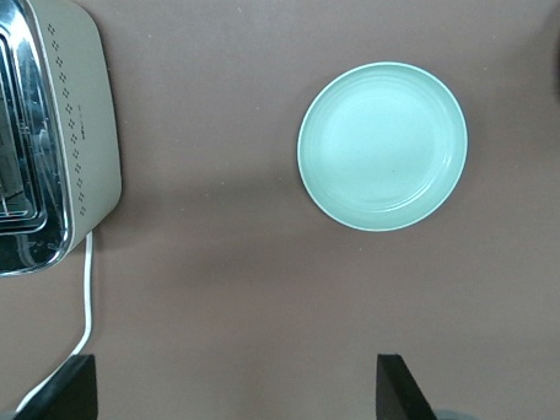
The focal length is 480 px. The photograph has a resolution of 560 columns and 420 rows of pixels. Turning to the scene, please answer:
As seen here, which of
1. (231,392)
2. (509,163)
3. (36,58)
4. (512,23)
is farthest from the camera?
(231,392)

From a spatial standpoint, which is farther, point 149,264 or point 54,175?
point 149,264

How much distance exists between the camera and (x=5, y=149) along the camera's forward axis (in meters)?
0.398

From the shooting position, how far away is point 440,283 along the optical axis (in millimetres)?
628

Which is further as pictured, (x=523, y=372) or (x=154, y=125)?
(x=523, y=372)

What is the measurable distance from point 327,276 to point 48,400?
51.0 centimetres

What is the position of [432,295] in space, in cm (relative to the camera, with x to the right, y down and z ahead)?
(19.9, 11.1, 63.2)

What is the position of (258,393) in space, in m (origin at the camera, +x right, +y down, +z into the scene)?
(-0.030, 0.249, 0.659)

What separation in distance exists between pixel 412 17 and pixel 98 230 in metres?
0.450

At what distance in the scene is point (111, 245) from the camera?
0.589 metres

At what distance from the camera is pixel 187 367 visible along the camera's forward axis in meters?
0.642

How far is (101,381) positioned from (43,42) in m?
0.458

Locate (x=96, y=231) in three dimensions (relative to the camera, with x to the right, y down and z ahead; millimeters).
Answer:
(-227, 26, 583)

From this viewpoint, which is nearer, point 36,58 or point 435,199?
point 36,58

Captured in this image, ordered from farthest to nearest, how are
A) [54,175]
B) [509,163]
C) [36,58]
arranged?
[509,163] > [54,175] > [36,58]

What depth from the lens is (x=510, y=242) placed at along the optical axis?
61.7 cm

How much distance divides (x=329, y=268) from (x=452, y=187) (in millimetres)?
180

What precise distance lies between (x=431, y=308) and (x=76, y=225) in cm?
45.4

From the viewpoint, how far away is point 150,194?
0.574 m

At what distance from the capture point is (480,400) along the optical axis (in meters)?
0.682

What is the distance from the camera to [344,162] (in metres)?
0.572

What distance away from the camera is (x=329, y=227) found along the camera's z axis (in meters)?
0.599
